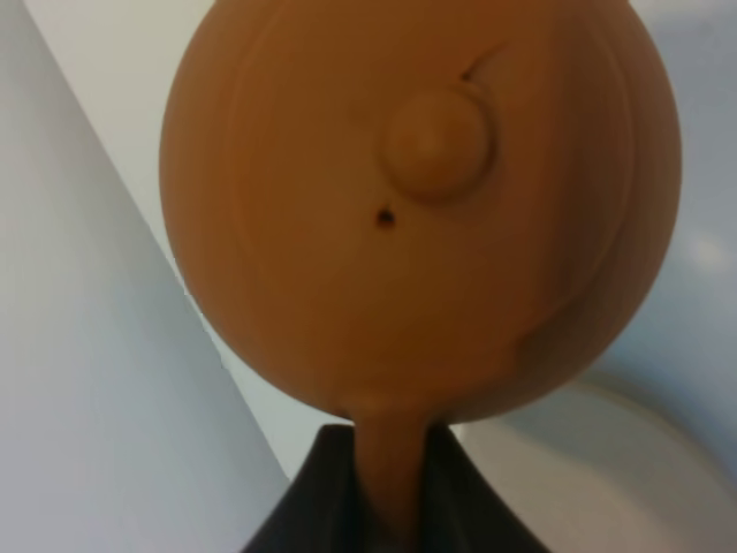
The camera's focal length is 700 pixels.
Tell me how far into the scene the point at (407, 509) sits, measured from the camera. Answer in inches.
3.8 in
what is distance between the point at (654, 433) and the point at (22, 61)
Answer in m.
0.366 m
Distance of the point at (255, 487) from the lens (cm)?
42.7 cm
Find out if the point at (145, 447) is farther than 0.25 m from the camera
Yep
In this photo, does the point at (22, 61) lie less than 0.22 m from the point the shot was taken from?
Nope
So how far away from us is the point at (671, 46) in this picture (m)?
0.173 m
